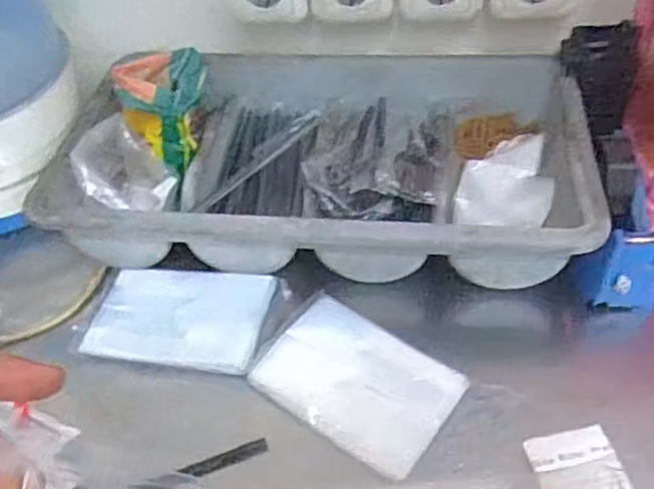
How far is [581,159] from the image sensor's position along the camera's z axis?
1.927ft

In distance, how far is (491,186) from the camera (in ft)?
2.182

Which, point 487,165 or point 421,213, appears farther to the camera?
point 487,165

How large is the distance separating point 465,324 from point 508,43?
0.292 m

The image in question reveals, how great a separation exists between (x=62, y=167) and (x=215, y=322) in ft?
0.635

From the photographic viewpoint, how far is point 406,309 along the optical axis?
635 millimetres

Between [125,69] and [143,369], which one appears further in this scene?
[125,69]

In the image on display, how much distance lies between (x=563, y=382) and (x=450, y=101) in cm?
31.3

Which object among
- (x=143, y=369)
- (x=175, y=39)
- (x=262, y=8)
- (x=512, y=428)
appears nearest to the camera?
(x=512, y=428)

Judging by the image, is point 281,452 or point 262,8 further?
point 262,8

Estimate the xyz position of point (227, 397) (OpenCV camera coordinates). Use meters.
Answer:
(-0.081, 0.124, 0.552)

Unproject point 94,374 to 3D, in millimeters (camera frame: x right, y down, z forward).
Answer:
(-191, 107, 560)

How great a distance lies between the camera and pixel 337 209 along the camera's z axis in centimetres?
58.3

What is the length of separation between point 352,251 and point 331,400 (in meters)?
0.126

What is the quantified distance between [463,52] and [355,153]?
0.616 ft

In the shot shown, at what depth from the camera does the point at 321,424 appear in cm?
54.1

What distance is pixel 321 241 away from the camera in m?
0.566

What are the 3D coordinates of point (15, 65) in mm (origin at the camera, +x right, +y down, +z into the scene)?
(-299, -172, 652)

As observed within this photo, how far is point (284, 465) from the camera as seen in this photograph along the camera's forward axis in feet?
1.719

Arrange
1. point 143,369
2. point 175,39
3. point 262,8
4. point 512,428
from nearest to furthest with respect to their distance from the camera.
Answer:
point 512,428
point 143,369
point 262,8
point 175,39

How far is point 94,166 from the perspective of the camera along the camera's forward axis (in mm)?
622

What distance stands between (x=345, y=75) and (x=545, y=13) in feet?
0.715

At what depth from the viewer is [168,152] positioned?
0.678 metres
